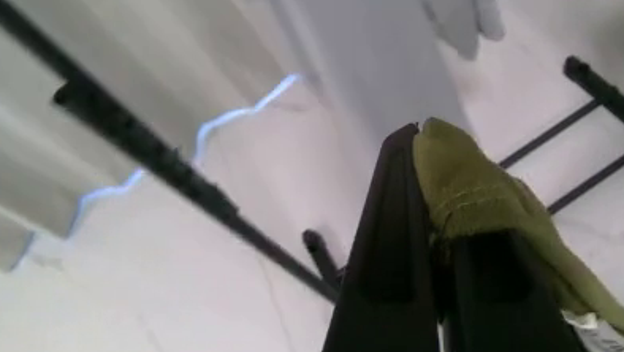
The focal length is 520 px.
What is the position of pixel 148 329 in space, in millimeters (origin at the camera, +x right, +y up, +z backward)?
(-366, -347, -1237)

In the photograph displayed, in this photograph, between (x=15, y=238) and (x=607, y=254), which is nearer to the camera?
(x=607, y=254)

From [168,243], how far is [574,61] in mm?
1061

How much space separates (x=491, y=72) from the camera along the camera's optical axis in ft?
3.942

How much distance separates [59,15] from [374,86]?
2.932 ft

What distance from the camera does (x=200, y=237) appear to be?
1310 mm

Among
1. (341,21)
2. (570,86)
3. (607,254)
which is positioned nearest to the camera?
(341,21)

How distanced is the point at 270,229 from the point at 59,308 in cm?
57.9

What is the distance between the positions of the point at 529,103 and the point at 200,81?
0.814 metres

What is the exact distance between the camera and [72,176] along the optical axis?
144.2 cm

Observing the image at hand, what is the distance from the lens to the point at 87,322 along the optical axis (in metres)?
1.314

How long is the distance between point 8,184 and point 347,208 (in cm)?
82.8

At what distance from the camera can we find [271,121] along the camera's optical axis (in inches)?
55.41

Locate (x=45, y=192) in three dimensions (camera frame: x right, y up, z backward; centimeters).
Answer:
(-67.8, -4.1, -141.7)

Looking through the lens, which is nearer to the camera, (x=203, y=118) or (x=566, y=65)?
(x=566, y=65)

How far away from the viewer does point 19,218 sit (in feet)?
4.511

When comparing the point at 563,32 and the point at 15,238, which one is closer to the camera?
the point at 563,32

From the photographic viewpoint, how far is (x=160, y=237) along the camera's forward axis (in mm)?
1357

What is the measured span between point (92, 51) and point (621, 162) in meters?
1.147

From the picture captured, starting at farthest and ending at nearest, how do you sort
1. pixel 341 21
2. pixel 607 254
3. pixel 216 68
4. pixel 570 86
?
pixel 216 68
pixel 570 86
pixel 607 254
pixel 341 21

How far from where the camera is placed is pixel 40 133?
1.293m

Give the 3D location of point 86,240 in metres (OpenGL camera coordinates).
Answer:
(-0.591, -0.169, -1.456)

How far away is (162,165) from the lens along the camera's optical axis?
583 millimetres
